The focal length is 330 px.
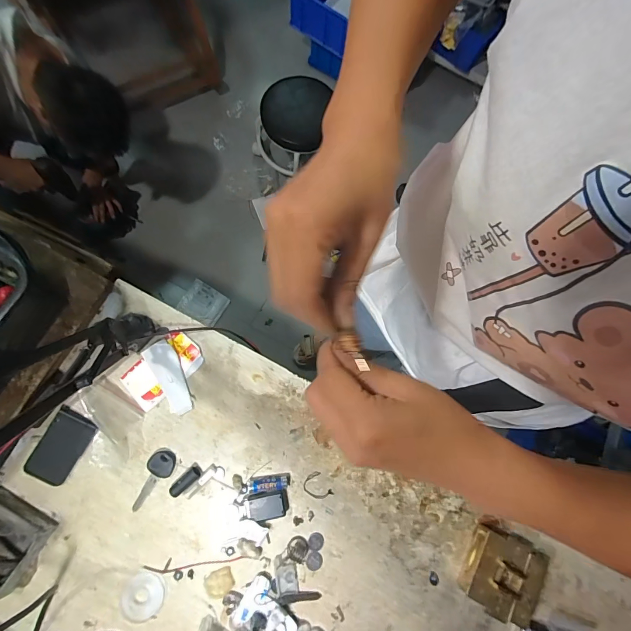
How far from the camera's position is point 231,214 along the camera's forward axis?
1.323 meters

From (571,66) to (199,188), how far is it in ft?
4.559

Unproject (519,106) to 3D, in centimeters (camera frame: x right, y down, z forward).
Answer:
(9.3, -9.5, 15.2)

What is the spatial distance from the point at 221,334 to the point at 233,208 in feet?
3.234

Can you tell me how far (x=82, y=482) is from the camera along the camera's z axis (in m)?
0.414

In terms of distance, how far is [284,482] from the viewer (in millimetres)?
425

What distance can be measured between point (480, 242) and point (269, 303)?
3.487ft

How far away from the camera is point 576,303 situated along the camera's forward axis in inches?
6.66

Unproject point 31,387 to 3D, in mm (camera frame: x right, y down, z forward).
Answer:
(-351, 89, 412)

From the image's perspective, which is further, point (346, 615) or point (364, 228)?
point (346, 615)

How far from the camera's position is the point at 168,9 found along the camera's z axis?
1405mm

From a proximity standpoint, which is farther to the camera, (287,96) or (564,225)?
(287,96)

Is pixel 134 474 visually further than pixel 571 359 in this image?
Yes

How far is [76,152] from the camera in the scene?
2.750ft

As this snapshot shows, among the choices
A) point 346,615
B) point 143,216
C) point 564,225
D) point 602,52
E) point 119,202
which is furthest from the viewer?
point 143,216

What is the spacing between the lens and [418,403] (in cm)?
18.8

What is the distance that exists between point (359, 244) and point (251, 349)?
0.328 metres

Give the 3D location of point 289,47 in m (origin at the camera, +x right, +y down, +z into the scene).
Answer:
(-0.122, -1.235, 1.540)

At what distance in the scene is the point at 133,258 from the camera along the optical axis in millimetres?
1256

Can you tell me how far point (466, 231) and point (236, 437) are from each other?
371 millimetres

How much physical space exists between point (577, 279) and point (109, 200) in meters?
1.363

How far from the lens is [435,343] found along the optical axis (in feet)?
1.112

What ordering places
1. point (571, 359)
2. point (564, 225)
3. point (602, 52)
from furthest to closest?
point (571, 359)
point (564, 225)
point (602, 52)
